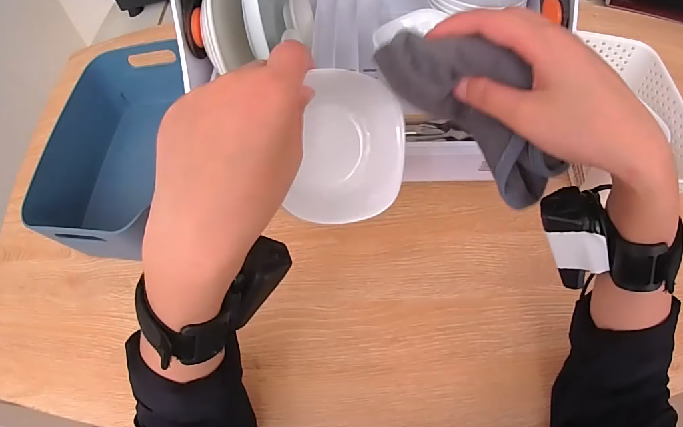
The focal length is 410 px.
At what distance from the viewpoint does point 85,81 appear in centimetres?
42.0

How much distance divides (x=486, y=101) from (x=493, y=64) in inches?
0.88

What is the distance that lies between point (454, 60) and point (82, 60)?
0.712 meters

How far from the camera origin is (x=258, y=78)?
0.614ft

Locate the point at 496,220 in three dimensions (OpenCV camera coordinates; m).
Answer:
(0.154, 0.006, 0.386)

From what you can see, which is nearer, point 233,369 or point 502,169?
point 502,169

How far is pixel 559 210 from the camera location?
8.52 inches

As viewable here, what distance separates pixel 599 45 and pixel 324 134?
1.180 feet

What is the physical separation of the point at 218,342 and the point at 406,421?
188 mm

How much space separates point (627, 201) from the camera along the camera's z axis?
0.179 m

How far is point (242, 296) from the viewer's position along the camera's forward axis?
0.764 ft

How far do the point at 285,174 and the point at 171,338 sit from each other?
0.101m

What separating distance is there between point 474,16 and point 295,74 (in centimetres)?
10.4

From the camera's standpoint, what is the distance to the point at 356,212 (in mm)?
280

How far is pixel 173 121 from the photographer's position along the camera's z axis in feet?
0.619

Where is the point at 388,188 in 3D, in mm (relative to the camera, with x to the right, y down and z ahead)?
(33, -18, 282)

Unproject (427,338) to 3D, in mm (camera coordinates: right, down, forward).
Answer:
(74, 108, 339)

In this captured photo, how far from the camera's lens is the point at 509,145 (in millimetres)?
225

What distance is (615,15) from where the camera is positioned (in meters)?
0.510
